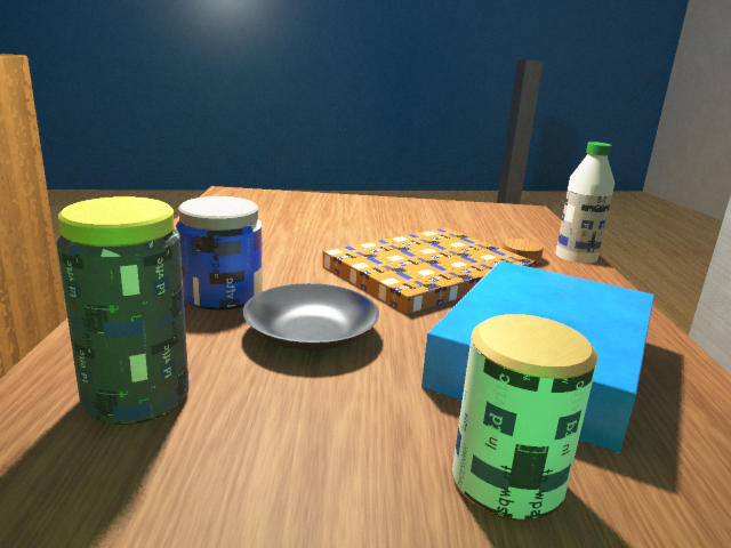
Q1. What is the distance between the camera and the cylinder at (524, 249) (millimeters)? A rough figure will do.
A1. About 785 mm.

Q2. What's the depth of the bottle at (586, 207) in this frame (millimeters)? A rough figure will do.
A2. About 785 mm.

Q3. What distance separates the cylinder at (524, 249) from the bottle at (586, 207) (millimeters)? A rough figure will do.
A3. About 102 mm.

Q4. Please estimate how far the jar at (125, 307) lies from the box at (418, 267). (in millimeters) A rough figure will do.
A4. About 385 mm.

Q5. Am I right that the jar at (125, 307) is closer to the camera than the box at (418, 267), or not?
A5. Yes.

